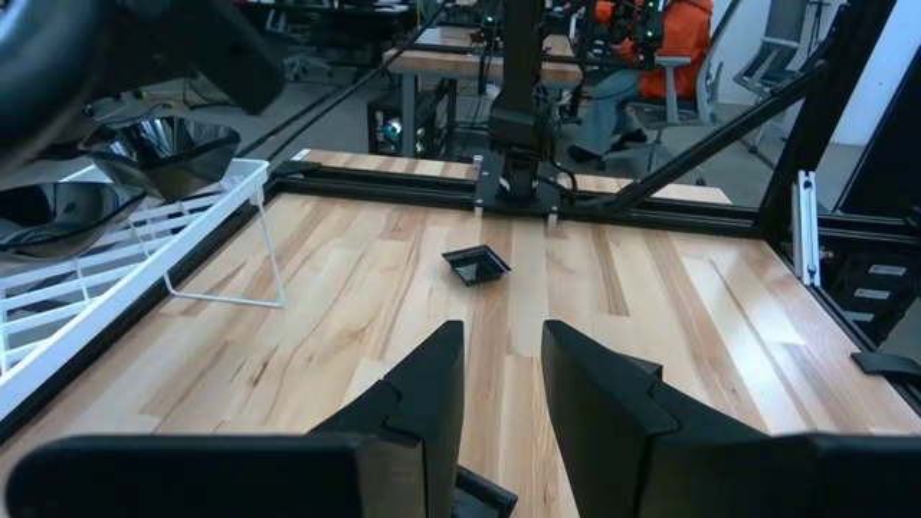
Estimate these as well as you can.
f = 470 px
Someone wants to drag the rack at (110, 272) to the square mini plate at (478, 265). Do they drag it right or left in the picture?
Right.
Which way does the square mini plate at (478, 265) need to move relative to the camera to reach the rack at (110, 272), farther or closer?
Closer.
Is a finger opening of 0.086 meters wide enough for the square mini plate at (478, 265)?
Yep.
